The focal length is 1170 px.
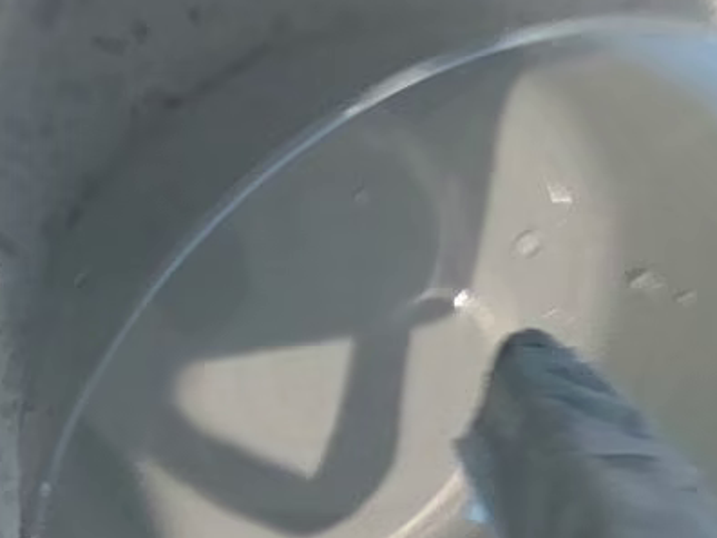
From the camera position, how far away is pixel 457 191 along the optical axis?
185mm

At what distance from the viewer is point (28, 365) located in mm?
162

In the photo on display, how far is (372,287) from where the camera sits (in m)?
0.185

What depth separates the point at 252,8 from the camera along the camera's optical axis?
0.530 feet

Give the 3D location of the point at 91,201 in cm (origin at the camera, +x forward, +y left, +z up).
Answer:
(15.9, 3.7, 0.9)

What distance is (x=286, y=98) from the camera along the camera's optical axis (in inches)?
6.01

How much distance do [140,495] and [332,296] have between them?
0.043 m

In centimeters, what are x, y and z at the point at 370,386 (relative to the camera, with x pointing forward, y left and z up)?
(19.2, -0.1, -1.9)

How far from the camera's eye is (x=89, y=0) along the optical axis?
15.0 centimetres

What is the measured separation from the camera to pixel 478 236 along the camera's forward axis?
190 mm

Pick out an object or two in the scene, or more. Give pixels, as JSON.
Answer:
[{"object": "small whitish round bowl", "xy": [469, 455]}]

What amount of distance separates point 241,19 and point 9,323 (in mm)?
52

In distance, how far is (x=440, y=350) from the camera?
19.5 cm
